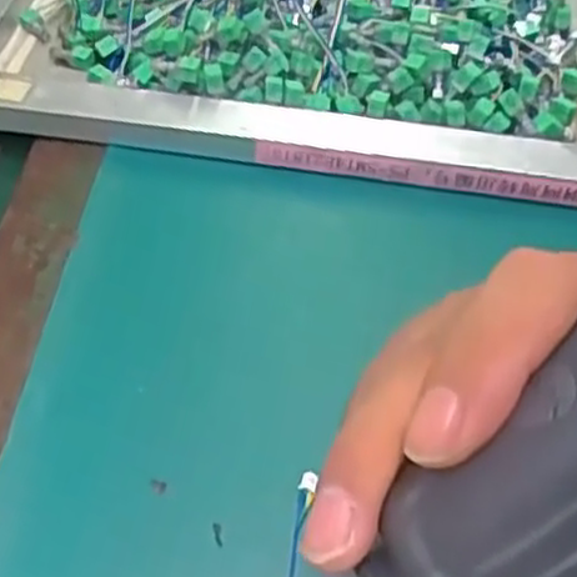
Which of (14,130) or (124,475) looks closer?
(124,475)

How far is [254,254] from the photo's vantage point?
45.2cm

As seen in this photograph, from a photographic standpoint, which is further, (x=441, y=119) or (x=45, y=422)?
(x=441, y=119)

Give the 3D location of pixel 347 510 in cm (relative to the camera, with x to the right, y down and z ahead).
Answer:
(1.2, 4.4, 17.7)

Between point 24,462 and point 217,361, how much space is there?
97 mm

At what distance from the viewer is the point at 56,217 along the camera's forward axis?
0.445 metres

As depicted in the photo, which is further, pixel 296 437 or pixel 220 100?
pixel 220 100

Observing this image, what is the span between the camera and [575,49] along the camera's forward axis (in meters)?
0.537

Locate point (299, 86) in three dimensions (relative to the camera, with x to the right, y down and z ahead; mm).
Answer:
(6, -119, 498)

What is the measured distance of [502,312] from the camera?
0.585 feet

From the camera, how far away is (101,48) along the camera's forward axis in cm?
52.1

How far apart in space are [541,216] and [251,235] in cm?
15.9

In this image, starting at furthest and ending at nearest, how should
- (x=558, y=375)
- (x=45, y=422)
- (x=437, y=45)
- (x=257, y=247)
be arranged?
(x=437, y=45), (x=257, y=247), (x=45, y=422), (x=558, y=375)

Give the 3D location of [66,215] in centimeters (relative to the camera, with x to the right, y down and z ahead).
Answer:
(-11.8, -3.9, 44.7)

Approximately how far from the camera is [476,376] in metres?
0.171

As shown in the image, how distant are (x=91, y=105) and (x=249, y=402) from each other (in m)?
0.205

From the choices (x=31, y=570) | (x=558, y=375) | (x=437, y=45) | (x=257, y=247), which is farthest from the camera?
(x=437, y=45)

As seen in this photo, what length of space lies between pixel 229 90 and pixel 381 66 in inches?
3.60

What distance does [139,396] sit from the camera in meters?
0.381

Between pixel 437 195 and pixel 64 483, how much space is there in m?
0.253

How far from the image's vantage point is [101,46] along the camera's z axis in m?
0.521

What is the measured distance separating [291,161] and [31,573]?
254 millimetres

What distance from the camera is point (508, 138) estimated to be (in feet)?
1.570
